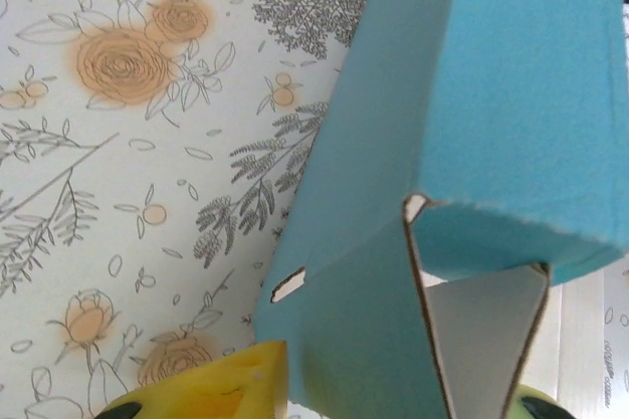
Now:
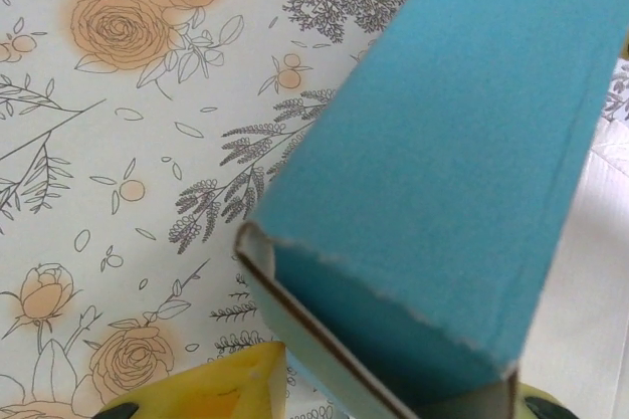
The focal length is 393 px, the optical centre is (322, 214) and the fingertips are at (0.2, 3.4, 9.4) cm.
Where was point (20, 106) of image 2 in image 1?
[41, 147]
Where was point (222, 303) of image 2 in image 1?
[251, 309]
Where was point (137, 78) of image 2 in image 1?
[144, 111]
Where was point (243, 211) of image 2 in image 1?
[258, 222]
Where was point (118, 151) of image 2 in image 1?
[136, 179]
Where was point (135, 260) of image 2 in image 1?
[166, 279]
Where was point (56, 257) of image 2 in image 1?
[94, 284]
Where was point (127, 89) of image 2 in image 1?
[136, 122]
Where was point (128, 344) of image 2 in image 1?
[170, 356]
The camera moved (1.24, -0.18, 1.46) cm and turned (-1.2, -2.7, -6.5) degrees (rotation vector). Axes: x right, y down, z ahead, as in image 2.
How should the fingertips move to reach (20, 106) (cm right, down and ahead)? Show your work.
Same point in image 1: (41, 147)
Lens distortion: small
Corrected for the turn = (41, 147) rotated by (1.2, 2.7, 6.5) degrees = (76, 111)
Disparity in x = 76 - 20 = 56 px
Pixels from centre = 76 - 322 = -246 px
Depth = (focal length * move right - pixels from centre * move ahead) / disparity = (393 * 1.24 - (-246) * 1.46) / 56 = (487.32 - (-359.16)) / 56 = 846.48 / 56 = 15.1 cm
Right of the camera ~ -11.8 cm
Down from the camera ~ -4.2 cm
Offset = (right, down, depth) - fingertips = (-11.8, -4.2, 15.1) - (0.2, 3.4, 9.4) = (-12.0, -7.6, 5.7) cm
Is that point where the fingertips would close? no
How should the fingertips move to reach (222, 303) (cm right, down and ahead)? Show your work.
Same point in image 1: (251, 309)
Lens distortion: small
Corrected for the turn = (251, 309) rotated by (1.2, 2.7, 6.5) degrees = (261, 292)
Disparity in x = 261 - 222 = 39 px
Pixels from centre = 261 - 322 = -61 px
Depth = (focal length * move right - pixels from centre * move ahead) / disparity = (393 * 1.24 - (-61) * 1.46) / 39 = (487.32 - (-89.06)) / 39 = 576.38 / 39 = 14.8 cm
Right of the camera = (x - centre x) * depth / focal length = (222 - 322) * 14.8 / 393 = -3.8 cm
Down from the camera = (y - centre y) * depth / focal length = (303 - 214) * 14.8 / 393 = 3.4 cm
Offset = (right, down, depth) - fingertips = (-3.8, 3.4, 14.8) - (0.2, 3.4, 9.4) = (-4.0, 0.0, 5.4) cm
Is that point where the fingertips would close? no
